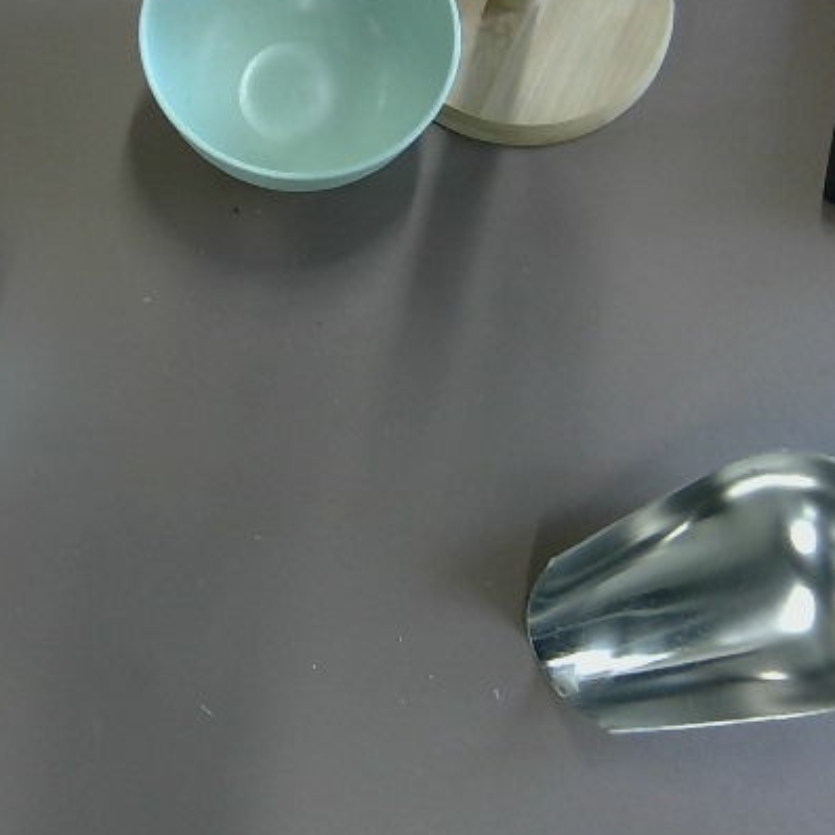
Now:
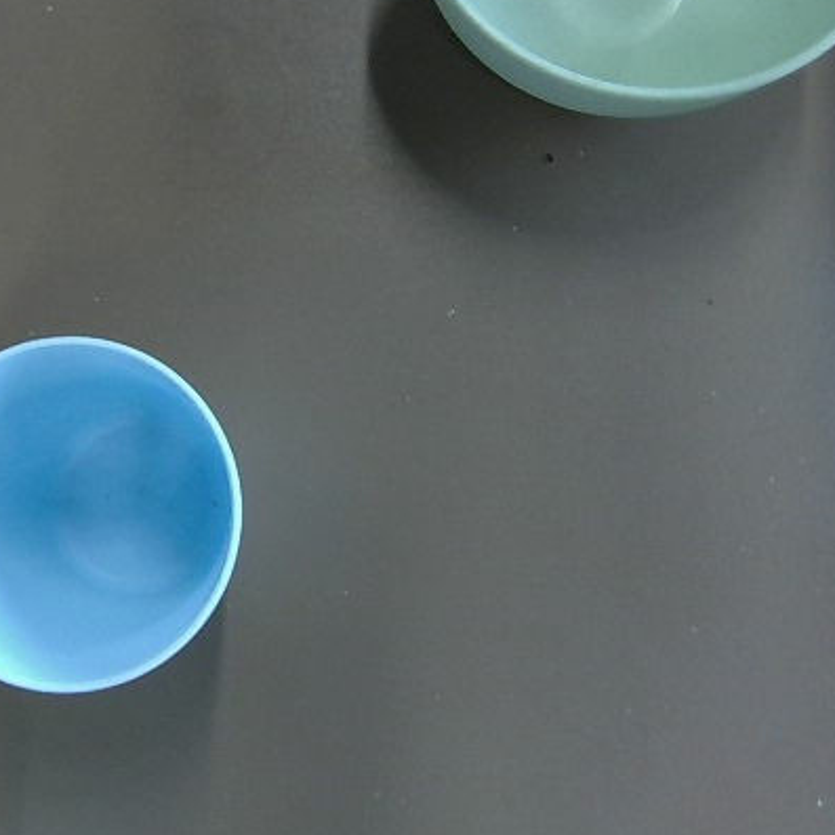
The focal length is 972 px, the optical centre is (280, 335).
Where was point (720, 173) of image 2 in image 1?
[346, 242]
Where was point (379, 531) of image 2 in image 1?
[64, 435]
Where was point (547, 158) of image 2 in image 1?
[235, 211]
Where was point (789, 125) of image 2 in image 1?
[399, 218]
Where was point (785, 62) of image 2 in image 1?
[349, 169]
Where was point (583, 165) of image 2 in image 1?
[257, 220]
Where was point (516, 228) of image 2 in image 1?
[203, 253]
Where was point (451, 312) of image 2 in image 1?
[147, 300]
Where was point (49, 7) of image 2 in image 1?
out of view
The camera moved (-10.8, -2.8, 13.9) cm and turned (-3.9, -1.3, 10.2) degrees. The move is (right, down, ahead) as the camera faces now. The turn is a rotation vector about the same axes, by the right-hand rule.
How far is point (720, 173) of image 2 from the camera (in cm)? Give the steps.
Match in image 1: (346, 242)
Lens distortion: small
Corrected for the turn = (346, 242) rotated by (3.9, 1.3, -10.2) degrees = (345, 162)
Disparity in x = 345 - 720 = -375 px
Pixels from centre = 345 - 280 = 65 px
Depth = (focal length · move right - pixels from centre · move ahead) / disparity = (972 · (-10.8) - 65 · 13.9) / (-375) = (-10497.6 - 903.5) / (-375) = -11401.1 / (-375) = 30.4 cm
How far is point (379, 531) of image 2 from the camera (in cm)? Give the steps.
Match in image 1: (64, 435)
Lens distortion: small
Corrected for the turn = (64, 435) rotated by (3.9, 1.3, -10.2) degrees = (103, 403)
Disparity in x = 103 - 379 = -276 px
Pixels from centre = 103 - 280 = -177 px
Depth = (focal length · move right - pixels from centre · move ahead) / disparity = (972 · (-10.8) - (-177) · 13.9) / (-276) = (-10497.6 - (-2460.3)) / (-276) = -8037.3 / (-276) = 29.1 cm
